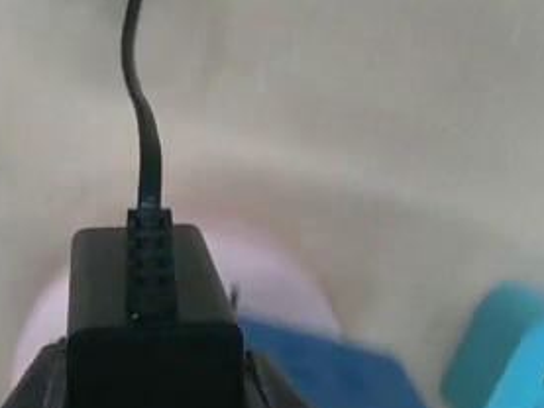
- camera range to the spot at x=177, y=106 (cm): 25
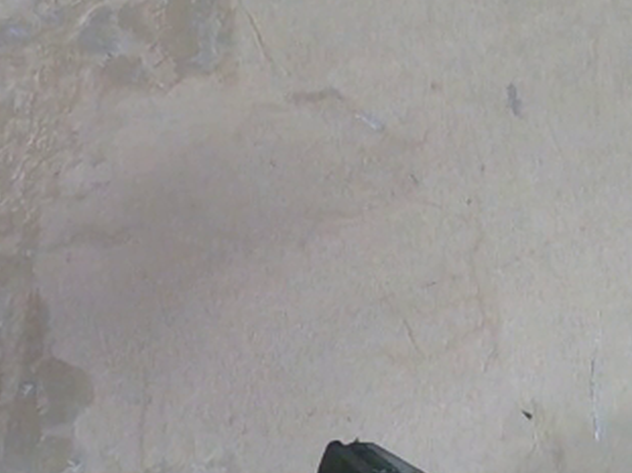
- camera range to the spot at x=616, y=266 (cm): 32
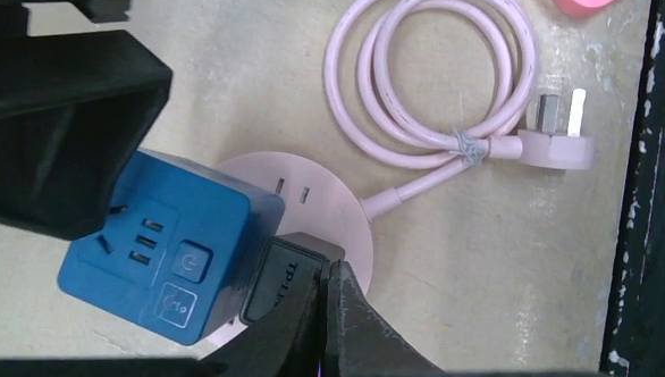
- camera range to the spot at x=13, y=74 (cm): 10
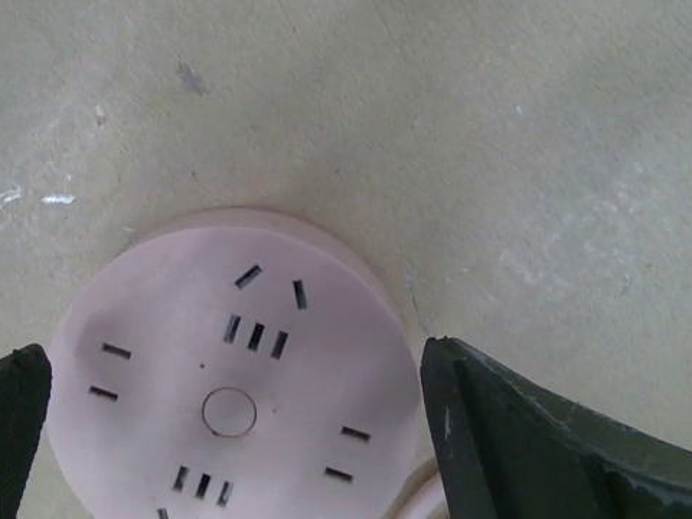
- camera range to the spot at x=320, y=154 (cm): 18
